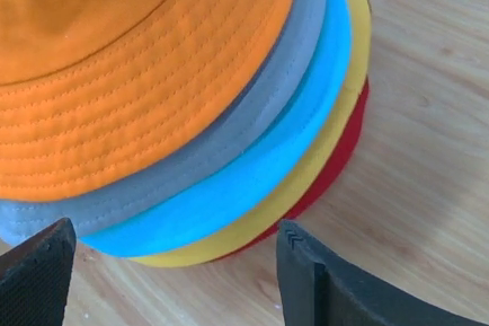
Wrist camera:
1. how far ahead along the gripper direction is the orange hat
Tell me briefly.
82 mm more.
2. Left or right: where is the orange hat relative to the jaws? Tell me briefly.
Left, that's it.
